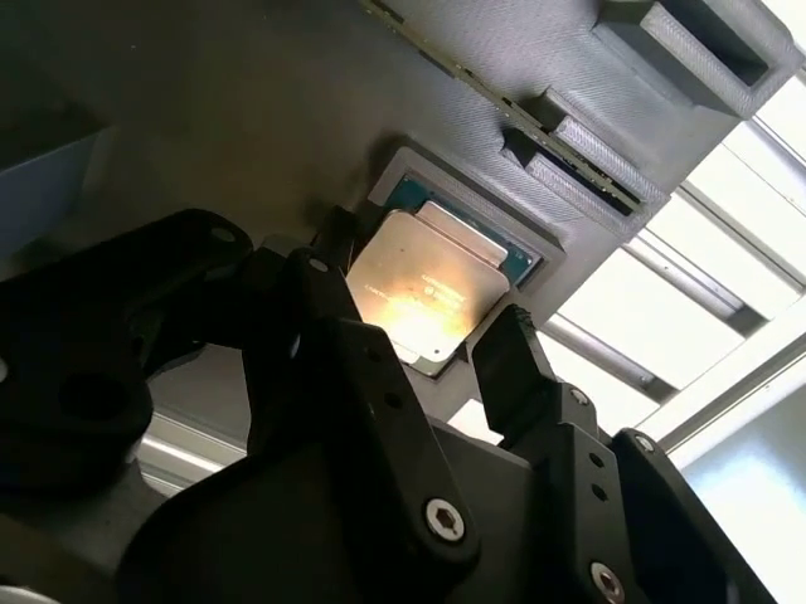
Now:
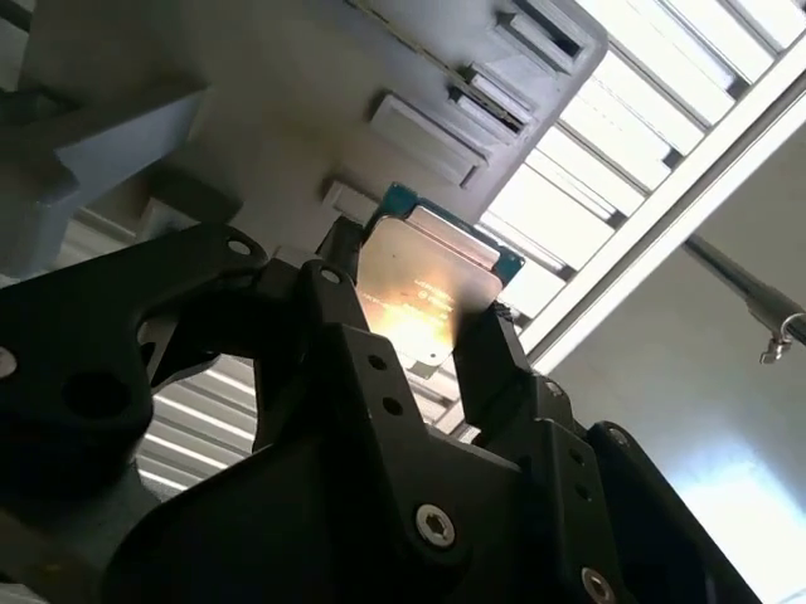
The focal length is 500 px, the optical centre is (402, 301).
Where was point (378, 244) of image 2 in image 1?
moved
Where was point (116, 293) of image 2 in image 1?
on the gripper
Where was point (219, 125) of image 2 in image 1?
[127, 188]
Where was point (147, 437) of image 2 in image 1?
hidden
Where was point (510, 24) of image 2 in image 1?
[640, 25]
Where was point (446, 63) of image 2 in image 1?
[503, 93]
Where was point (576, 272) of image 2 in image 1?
[675, 391]
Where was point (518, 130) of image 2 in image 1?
[629, 211]
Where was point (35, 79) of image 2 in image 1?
out of view
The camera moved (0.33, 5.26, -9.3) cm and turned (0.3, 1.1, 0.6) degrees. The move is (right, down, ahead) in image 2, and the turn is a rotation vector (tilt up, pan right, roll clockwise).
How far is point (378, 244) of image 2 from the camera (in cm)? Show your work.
Same point in image 1: it moved, so can't triangulate
Estimated depth ≈ 13.2 cm
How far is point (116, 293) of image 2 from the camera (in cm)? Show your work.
Same point in image 1: it moves with the camera, so can't triangulate
Estimated depth ≈ 7.7 cm
